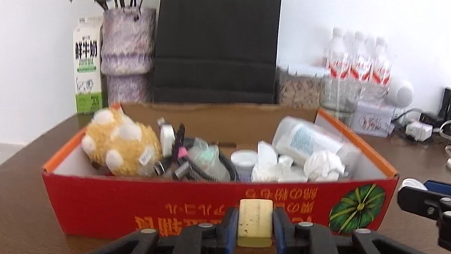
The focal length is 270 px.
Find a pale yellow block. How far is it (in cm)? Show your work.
Position in the image: (255, 217)
Edge pixels: (254, 247), (256, 198)
Apparent size = √((256 - 254)² + (247 - 198)²) = 49 px
Real size ≈ 2.6 cm
Depth = focal length × real size / apparent size = 270 × 2.6 / 49 = 14.3 cm
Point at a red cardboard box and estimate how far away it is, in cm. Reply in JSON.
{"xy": [109, 201], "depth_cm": 18.9}
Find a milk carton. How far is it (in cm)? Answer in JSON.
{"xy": [88, 66], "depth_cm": 50.7}
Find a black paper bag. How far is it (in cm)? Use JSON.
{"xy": [219, 34], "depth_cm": 49.4}
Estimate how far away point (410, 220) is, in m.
0.276
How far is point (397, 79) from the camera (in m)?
0.613
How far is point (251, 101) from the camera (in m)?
0.544
